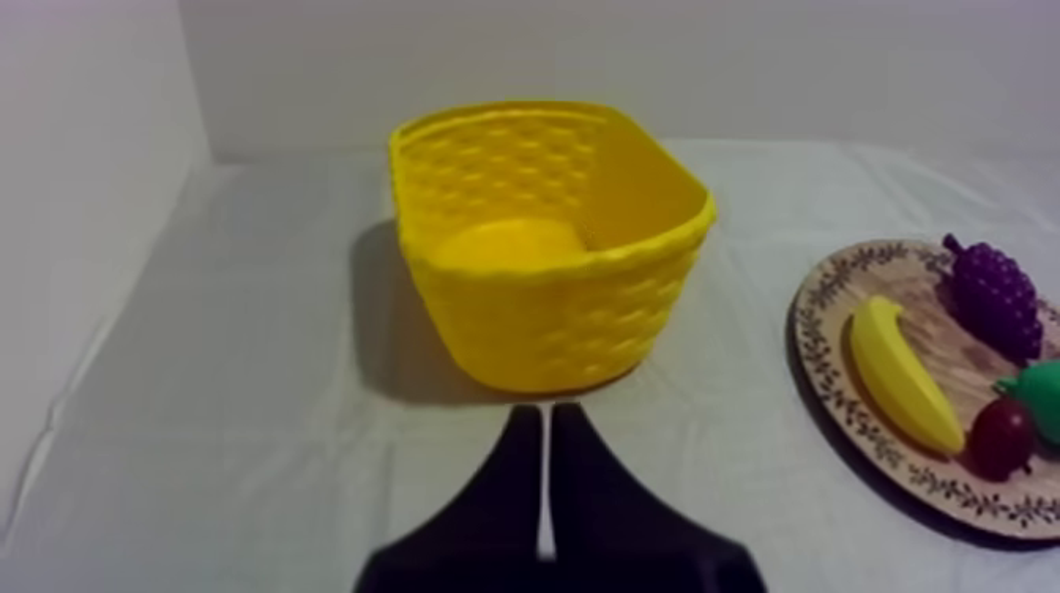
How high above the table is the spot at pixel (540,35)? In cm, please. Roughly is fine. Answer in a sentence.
Its height is 12 centimetres.
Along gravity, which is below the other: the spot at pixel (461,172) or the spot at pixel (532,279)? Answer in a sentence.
The spot at pixel (461,172) is lower.
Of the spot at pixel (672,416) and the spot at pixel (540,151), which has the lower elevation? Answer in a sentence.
It's the spot at pixel (672,416).
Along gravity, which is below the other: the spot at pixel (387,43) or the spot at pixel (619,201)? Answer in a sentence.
The spot at pixel (619,201) is lower.
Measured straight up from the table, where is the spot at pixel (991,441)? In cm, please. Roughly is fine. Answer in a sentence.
Its height is 3 centimetres.
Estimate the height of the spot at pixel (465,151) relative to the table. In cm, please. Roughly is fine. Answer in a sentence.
It's 8 centimetres up.
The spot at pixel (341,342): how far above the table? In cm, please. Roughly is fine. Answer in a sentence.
It's 0 centimetres up.
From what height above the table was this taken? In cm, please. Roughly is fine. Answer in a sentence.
It's 30 centimetres up.
